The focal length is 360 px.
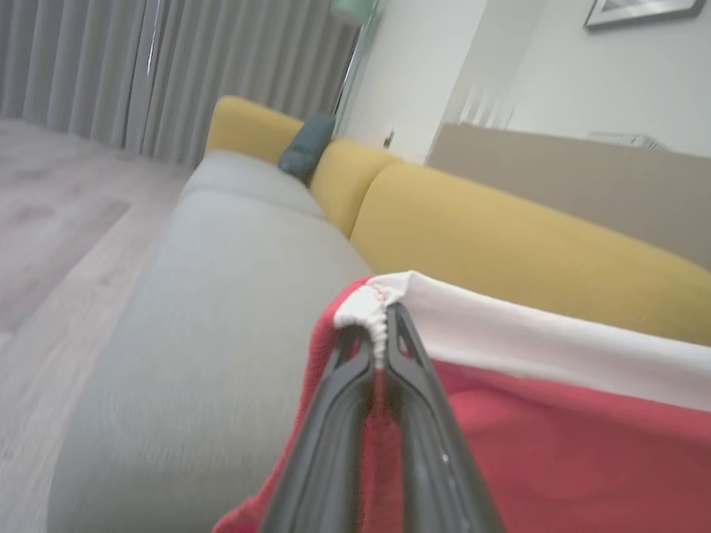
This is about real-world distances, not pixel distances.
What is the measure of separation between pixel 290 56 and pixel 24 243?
2682 millimetres

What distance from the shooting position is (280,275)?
735mm

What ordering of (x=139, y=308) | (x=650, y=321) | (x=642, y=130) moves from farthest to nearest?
(x=642, y=130) → (x=139, y=308) → (x=650, y=321)

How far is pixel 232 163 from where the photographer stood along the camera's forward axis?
72.81 inches

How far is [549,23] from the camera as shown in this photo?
5.063 ft

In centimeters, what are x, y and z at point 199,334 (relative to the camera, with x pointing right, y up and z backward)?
(-20.7, -9.2, -48.7)

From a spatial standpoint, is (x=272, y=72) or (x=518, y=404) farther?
(x=272, y=72)

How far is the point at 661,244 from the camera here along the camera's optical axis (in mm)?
720

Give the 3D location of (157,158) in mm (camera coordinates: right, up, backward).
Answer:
(-1671, 911, -3153)

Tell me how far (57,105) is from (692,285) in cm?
383.6

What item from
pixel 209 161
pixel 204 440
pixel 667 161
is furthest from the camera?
pixel 209 161

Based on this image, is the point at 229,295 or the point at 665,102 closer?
the point at 229,295

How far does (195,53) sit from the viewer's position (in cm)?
299.1

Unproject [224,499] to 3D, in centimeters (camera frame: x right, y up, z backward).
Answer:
(-13.0, -23.0, -34.9)

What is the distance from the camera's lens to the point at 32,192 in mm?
1635

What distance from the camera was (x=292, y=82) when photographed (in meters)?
3.275

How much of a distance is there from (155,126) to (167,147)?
0.597 feet

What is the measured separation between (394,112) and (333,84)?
1.477m

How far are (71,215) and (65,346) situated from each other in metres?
0.931

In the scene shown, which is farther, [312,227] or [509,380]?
[312,227]

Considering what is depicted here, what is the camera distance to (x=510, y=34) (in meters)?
1.597

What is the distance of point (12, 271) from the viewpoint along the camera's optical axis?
106.4 centimetres
